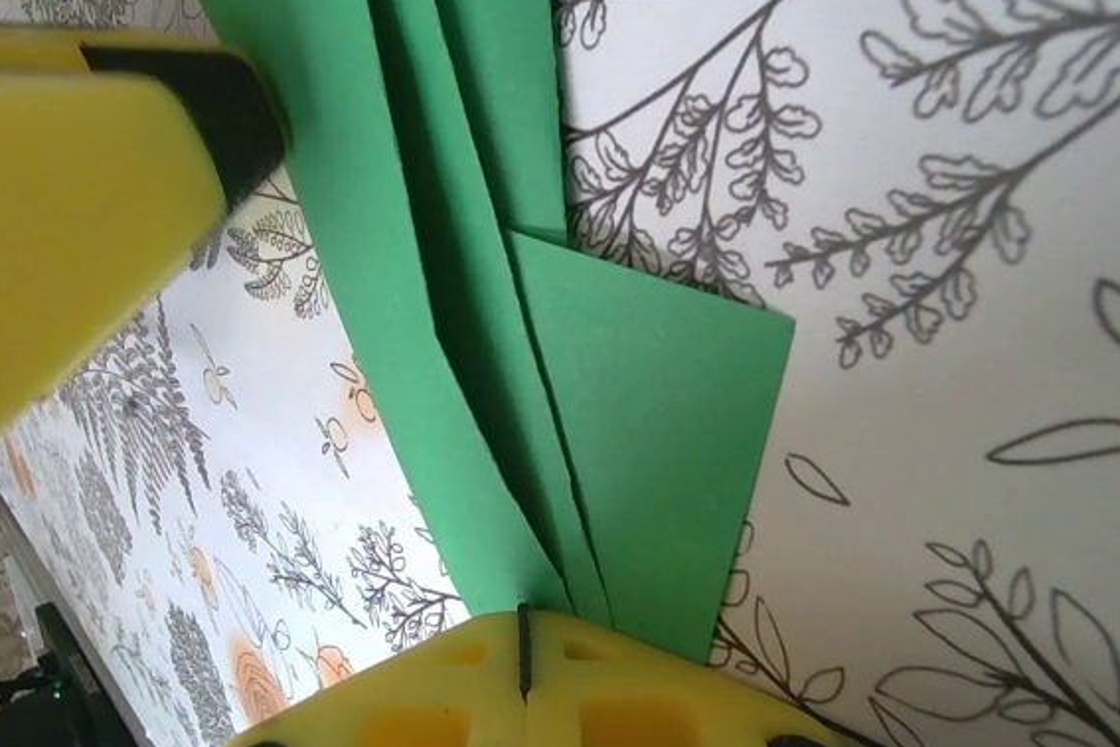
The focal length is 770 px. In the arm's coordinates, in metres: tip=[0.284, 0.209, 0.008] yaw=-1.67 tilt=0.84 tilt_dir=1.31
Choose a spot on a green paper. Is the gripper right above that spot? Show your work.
Green paper: pixel (662, 370)
Where the gripper would land: (542, 639)
Offset right in the picture ≈ 0.018 m
Offset up in the picture ≈ 0.040 m
Picture right, in the arm's axes = (cos(yaw), sin(yaw)) = (cos(-1.67), sin(-1.67)) = (-0.099, -0.995)
Picture up, in the arm's axes = (-sin(yaw), cos(yaw)) = (0.995, -0.099)
Move = offset right × picture right + offset up × picture up = 0.018 × (-0.099, -0.995) + 0.040 × (0.995, -0.099) = (0.038, -0.022) m
Target = tip + move = (0.284, 0.209) + (0.038, -0.022) = (0.322, 0.187) m
Length of the move = √(0.038² + (-0.022)²) = 0.044 m
Lined up (within 0.02 m)? 0.044 ≥ 0.02, so no
